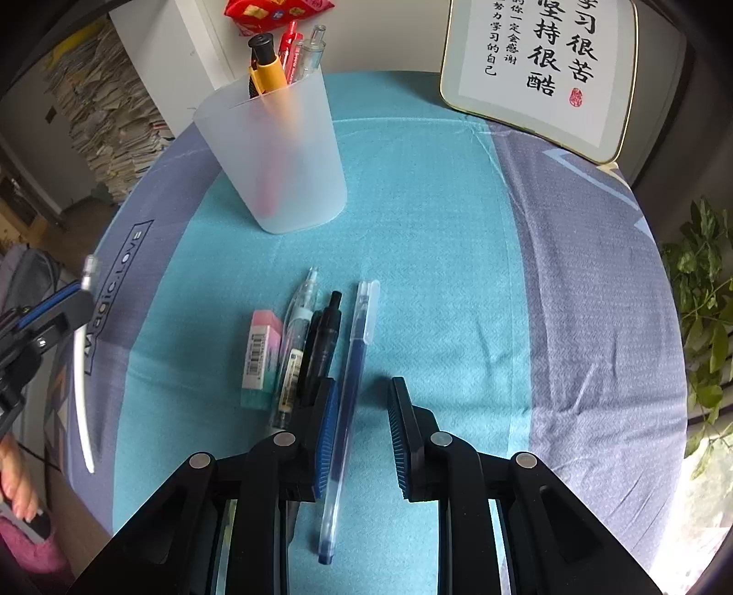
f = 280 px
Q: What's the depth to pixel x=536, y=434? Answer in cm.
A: About 10.7 centimetres.
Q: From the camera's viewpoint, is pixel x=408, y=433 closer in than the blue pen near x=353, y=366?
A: Yep.
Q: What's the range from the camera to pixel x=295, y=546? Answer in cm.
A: About 9.9 centimetres.
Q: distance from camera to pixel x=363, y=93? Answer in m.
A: About 0.259 metres.
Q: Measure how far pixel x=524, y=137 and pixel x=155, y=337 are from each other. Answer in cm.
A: About 34.7 centimetres.
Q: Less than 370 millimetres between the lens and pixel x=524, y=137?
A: Yep.
